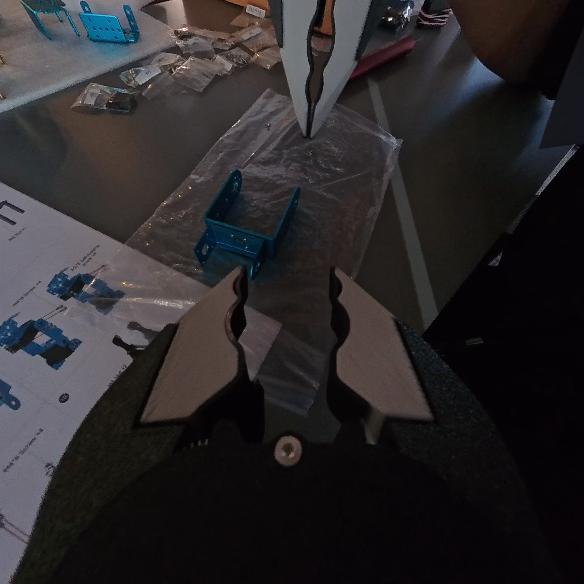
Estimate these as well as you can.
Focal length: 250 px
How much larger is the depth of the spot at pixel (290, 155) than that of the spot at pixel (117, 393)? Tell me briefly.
Estimated 18.2 cm.

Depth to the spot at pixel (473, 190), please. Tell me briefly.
Roughly 24.4 cm from the viewpoint.

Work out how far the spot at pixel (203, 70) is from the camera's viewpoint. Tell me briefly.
It's roughly 29.6 cm from the lens.

